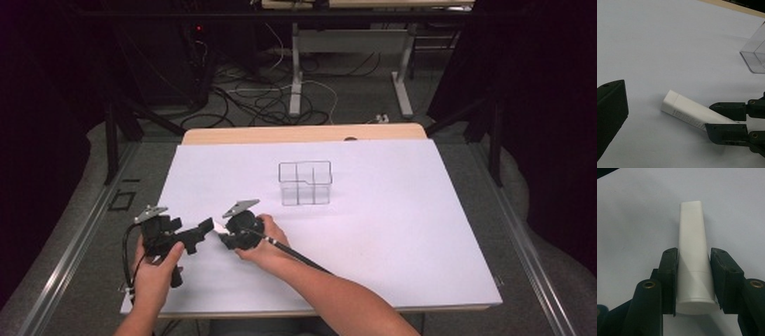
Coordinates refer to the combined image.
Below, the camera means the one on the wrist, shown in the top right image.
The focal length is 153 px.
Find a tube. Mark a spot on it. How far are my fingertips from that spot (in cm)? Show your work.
Where the fingertips would meet: pixel (704, 86), depth: about 11.2 cm
Tube: pixel (689, 113), depth: about 16.6 cm
Forward = object depth - fingertip depth = 16.6 - 11.2 = 5.4 cm
Right of the fingertips: about -1.1 cm
Down from the fingertips: about 3.0 cm
Distance = sqrt(forward^2 + right^2 + down^2) = sqrt(5.4^2 + (-1.1)^2 + 3.0^2) = 6.3 cm
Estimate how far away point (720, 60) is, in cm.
27.5
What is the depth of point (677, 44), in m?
0.256
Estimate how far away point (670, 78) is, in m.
0.209
